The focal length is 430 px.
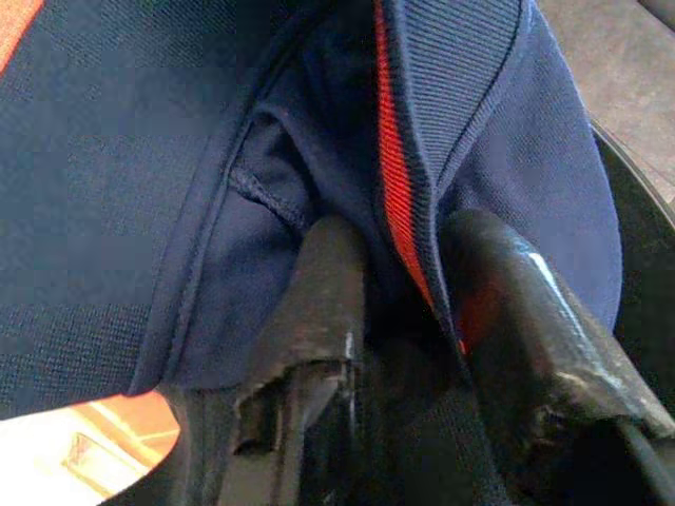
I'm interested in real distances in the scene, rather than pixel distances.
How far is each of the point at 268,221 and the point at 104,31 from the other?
0.053 m

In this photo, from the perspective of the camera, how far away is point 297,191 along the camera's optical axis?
105 millimetres

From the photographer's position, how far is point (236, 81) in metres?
0.097

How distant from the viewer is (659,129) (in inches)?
30.87

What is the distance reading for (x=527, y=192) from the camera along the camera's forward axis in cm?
11.1

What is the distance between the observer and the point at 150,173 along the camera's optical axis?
0.303 feet

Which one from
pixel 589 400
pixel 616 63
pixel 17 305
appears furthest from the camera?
pixel 616 63

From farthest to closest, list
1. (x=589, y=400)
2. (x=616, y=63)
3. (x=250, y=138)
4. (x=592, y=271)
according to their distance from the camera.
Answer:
(x=616, y=63) → (x=592, y=271) → (x=250, y=138) → (x=589, y=400)

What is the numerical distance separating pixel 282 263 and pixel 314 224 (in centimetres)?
1.3

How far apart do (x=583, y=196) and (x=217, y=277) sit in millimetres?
103

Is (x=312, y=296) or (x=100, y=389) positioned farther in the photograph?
(x=100, y=389)

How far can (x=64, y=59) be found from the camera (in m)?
0.086

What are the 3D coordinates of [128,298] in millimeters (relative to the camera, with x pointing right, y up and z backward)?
(-43, -10, -87)

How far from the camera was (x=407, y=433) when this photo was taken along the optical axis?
0.271ft

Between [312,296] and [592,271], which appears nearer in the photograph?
[312,296]

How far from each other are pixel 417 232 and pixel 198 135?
57mm

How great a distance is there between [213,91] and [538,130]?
0.081 meters

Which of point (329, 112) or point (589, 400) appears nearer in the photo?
point (589, 400)

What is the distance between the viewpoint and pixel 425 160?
2.75 inches

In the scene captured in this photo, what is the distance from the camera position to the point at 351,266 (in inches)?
3.04

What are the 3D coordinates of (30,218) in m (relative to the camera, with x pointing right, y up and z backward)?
(-0.061, 0.006, -0.083)

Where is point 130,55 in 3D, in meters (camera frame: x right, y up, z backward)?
(-0.044, 0.041, -0.090)
